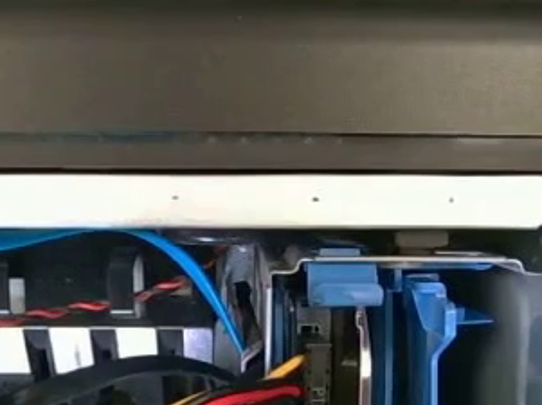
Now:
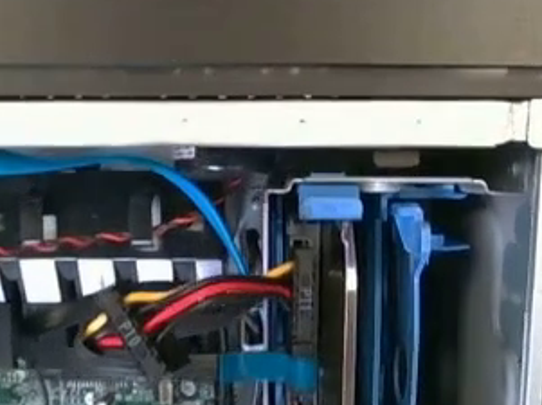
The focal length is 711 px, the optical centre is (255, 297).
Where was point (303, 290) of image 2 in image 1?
[315, 390]
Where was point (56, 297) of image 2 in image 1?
[25, 369]
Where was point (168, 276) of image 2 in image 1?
[152, 348]
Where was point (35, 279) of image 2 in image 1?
[0, 349]
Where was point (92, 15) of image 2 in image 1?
[65, 72]
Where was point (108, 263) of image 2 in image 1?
[85, 332]
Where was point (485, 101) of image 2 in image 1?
[527, 176]
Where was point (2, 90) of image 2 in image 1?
out of view
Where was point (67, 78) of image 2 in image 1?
[35, 147]
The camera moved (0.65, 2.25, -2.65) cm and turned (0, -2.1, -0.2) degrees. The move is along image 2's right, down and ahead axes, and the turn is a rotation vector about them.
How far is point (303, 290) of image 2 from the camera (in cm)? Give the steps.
Same point in image 1: (315, 390)
Lens distortion: small
With the camera's turn undone = (315, 390) rotated by (0, 2.1, 0.2) degrees = (341, 391)
Shift in y = 391 − 290 = 101 px
Pixels from centre = 391 − 297 = 94 px
Depth = (focal length × move down − pixels from centre × move ahead) / shift = (711 × 2.25 − 94 × (-2.65)) / 101 = (1599.75 − (-249.1)) / 101 = 1848.85 / 101 = 18.3 cm
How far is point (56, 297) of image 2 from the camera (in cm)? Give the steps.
Same point in image 1: (25, 369)
Lens distortion: small
With the camera's turn undone = (25, 369) rotated by (0, 2.1, 0.2) degrees = (53, 367)
Shift in y = 367 − 297 = 70 px
Pixels from centre = 367 − 297 = 70 px
Depth = (focal length × move down − pixels from centre × move ahead) / shift = (711 × 2.25 − 70 × (-2.65)) / 70 = (1599.75 − (-185.5)) / 70 = 1785.25 / 70 = 25.5 cm
